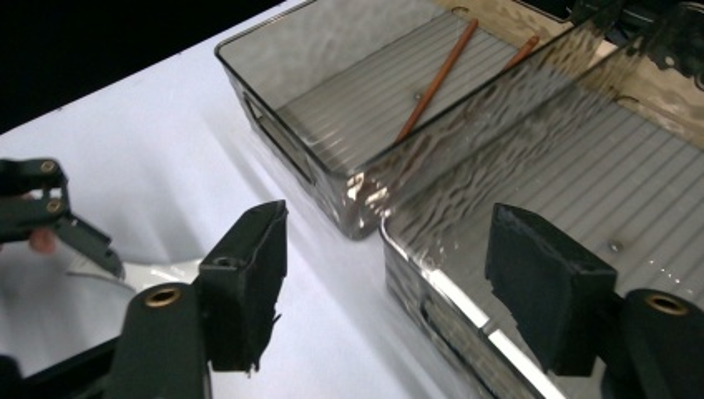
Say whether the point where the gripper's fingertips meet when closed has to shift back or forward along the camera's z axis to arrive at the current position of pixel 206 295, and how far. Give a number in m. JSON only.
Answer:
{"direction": "back", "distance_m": 0.045}

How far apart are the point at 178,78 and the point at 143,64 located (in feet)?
0.261

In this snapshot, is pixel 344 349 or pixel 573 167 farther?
pixel 573 167

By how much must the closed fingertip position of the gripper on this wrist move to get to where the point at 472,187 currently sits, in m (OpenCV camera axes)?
(0.064, -0.014, 0.105)

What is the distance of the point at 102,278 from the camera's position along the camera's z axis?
0.250 metres

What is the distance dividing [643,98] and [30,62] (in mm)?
556

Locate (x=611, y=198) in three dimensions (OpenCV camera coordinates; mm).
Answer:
(176, -1, 243)

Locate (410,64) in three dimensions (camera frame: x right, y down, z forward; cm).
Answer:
(5.5, -12.6, 33.5)

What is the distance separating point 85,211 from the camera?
0.284 m

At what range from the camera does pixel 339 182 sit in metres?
0.183

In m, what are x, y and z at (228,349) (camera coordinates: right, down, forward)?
(-0.024, 0.029, 0.070)

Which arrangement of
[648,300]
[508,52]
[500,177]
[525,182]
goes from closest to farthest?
[648,300] < [500,177] < [525,182] < [508,52]

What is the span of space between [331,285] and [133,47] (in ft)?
1.164

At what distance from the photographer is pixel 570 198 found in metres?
0.246

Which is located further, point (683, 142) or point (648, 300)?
point (683, 142)

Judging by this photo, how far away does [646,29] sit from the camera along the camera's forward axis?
0.222 m

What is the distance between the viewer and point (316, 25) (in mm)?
293

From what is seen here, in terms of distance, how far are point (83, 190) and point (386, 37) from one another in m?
0.299

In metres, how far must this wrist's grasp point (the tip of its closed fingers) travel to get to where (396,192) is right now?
0.114

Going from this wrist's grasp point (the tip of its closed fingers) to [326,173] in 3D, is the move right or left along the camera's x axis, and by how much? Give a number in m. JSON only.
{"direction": "left", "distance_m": 0.022}

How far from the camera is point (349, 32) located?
318 millimetres

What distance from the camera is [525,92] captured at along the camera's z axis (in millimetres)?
251

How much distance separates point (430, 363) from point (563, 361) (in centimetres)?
14.3

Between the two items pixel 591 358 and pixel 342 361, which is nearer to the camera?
pixel 591 358

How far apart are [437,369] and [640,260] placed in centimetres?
14.3

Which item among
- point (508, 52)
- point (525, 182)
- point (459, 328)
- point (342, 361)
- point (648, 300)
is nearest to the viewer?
point (648, 300)

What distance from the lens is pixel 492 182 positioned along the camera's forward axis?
0.234 metres
